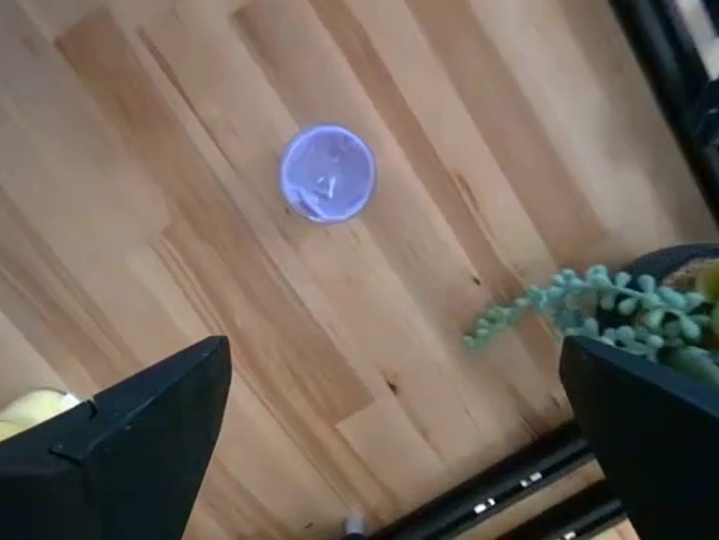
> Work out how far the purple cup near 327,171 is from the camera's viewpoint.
25.8 centimeters, roughly.
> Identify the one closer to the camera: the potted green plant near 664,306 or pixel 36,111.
I'd say the potted green plant near 664,306.
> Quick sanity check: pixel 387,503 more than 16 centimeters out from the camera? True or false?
True.
